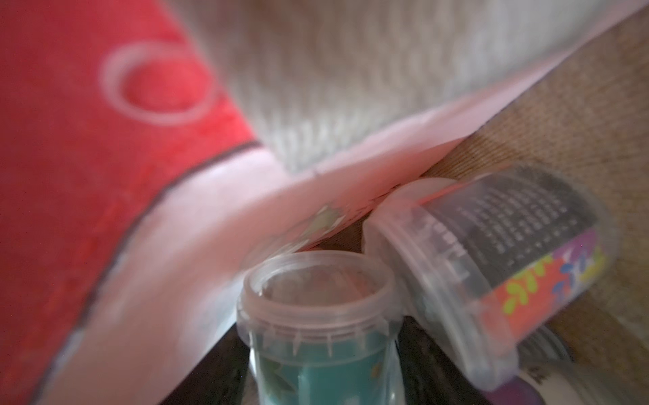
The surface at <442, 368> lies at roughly 7 cm from the camera.
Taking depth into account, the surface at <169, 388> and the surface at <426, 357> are 13 cm apart.
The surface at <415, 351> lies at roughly 8 cm from the camera.
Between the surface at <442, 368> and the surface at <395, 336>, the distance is 2 cm.
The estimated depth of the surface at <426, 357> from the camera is 7 cm.
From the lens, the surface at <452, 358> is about 7 cm away.
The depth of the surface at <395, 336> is 8 cm.
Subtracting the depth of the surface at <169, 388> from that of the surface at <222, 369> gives -5 cm.
